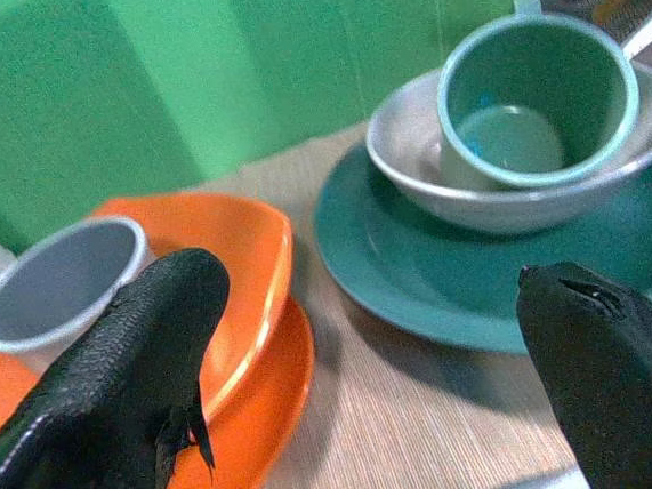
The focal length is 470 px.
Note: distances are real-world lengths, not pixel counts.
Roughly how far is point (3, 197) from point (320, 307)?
11.57 inches

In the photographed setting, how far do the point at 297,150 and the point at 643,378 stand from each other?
370mm

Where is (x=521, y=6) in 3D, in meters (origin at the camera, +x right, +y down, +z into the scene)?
(0.095, -0.115, 0.219)

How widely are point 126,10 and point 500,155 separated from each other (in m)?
0.27

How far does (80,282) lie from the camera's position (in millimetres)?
247

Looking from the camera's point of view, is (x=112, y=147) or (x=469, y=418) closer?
(x=469, y=418)

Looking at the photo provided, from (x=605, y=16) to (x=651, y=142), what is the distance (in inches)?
4.01

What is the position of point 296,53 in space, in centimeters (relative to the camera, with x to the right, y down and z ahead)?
(-2.4, -15.4, 36.8)

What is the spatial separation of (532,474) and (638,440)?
5.49 inches

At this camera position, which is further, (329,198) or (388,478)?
(329,198)

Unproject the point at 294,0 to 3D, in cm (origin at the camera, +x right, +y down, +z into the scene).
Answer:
(-2.4, -18.4, 34.4)

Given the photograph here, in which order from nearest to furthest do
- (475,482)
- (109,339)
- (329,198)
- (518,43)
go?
1. (109,339)
2. (475,482)
3. (518,43)
4. (329,198)

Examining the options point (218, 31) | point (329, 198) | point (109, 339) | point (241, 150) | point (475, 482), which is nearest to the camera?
point (109, 339)

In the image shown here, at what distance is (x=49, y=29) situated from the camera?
31.8 cm

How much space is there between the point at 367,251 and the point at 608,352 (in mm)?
202

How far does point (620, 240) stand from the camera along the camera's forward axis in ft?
0.80

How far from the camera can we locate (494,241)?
26.8cm

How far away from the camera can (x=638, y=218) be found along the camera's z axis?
246mm

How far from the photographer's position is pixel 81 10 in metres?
0.32

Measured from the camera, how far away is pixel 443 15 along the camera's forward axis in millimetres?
379

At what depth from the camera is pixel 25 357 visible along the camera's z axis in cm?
19.4

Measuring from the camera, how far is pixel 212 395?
0.19m

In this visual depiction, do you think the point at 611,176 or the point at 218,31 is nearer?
the point at 611,176
